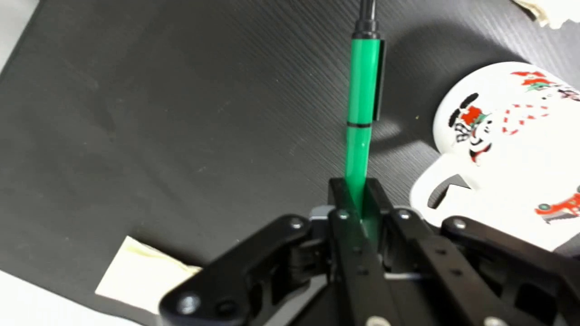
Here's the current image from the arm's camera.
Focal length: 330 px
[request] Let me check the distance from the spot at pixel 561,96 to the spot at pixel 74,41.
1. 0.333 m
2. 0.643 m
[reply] 1.
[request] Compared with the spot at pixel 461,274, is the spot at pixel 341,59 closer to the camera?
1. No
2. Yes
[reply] 1.
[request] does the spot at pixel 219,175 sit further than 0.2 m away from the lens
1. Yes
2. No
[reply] 1.
